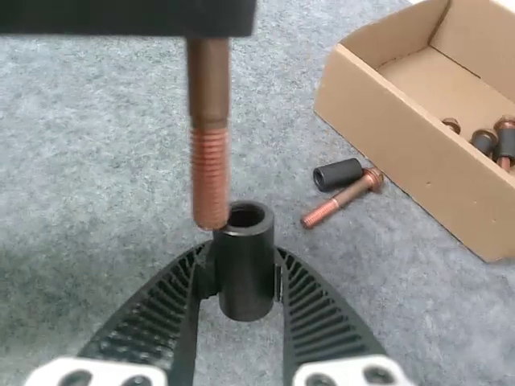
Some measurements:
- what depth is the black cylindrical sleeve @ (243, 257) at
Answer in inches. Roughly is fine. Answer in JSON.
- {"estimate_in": 4}
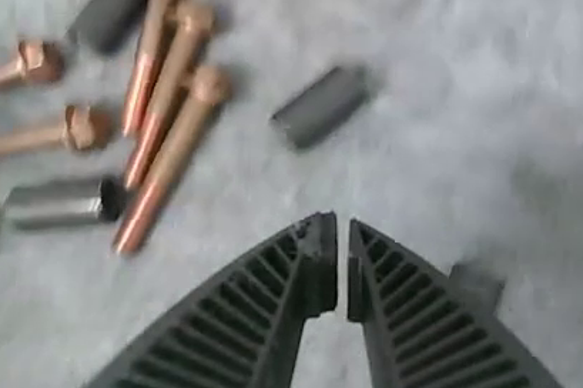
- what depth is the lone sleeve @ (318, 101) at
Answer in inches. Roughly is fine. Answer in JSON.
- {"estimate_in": 9}
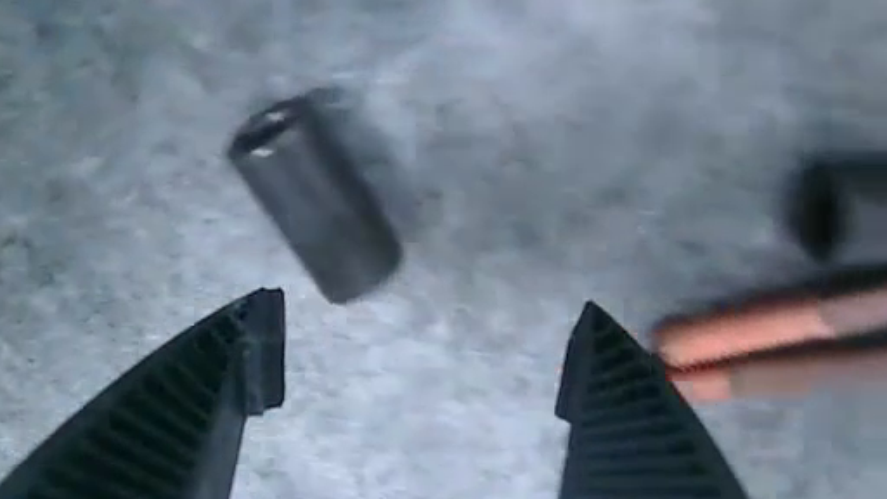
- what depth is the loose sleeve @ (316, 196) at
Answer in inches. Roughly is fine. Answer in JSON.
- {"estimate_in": 5}
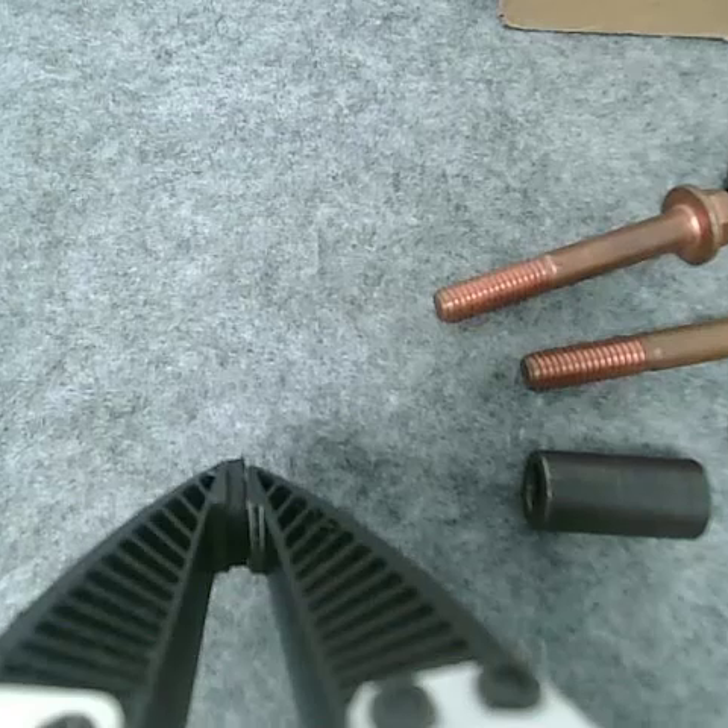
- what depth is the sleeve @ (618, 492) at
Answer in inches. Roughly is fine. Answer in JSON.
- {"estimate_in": 6}
